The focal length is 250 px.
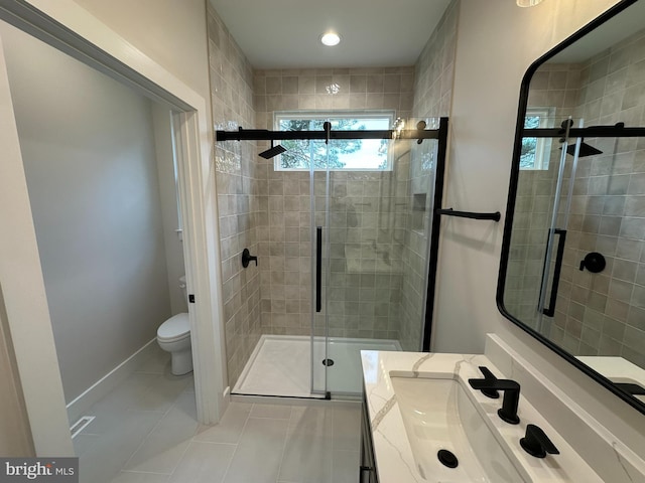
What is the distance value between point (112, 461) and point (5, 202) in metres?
1.74

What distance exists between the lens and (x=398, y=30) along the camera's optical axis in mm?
1876

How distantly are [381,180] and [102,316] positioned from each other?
2.60 m

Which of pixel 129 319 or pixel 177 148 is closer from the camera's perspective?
pixel 177 148

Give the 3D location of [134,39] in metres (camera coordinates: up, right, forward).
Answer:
(0.84, -0.78, 1.05)

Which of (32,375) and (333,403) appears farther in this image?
(333,403)

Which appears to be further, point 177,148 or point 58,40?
point 177,148

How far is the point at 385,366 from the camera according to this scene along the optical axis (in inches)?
41.6

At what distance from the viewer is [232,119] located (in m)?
2.03

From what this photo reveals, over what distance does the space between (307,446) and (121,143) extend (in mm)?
2838

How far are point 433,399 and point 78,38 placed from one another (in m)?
1.82

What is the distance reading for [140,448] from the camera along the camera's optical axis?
5.32ft

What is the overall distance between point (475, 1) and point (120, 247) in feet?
9.95

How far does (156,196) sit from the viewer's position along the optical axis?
8.74 feet

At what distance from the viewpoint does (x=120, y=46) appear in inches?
37.9

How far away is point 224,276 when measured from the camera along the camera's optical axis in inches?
75.2

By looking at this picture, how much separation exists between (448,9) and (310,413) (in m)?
2.96

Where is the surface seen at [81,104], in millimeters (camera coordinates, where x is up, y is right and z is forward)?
(1025, -1798, 1888)

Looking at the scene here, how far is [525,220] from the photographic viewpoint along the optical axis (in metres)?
0.96

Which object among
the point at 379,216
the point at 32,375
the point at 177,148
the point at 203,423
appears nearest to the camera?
the point at 32,375

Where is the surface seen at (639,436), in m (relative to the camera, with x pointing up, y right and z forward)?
(-0.43, 0.70, 0.56)

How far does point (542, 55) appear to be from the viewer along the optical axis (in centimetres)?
86

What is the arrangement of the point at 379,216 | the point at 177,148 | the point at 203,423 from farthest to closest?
the point at 379,216 → the point at 203,423 → the point at 177,148
